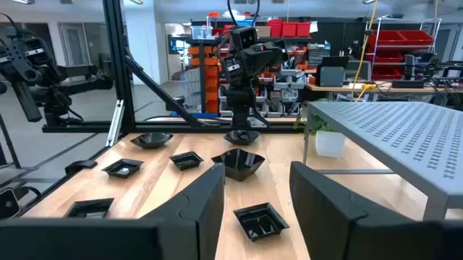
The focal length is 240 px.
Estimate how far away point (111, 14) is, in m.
0.655
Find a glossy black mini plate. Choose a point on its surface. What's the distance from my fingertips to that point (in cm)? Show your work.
Where the fingertips would meet: at (255, 171), depth ≈ 10.9 cm
Glossy black mini plate: at (187, 159), depth ≈ 54.3 cm
Ahead = object depth - fingertip depth = 54.3 - 10.9 = 43.4 cm
Right of the fingertips ≈ -11.6 cm
Down from the fingertips ≈ 4.8 cm
Straight-line distance = √(ahead² + right² + down²) = √(43.4² + (-11.6)² + 4.8²) = 45.2 cm
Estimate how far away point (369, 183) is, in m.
0.465
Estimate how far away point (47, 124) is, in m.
0.746
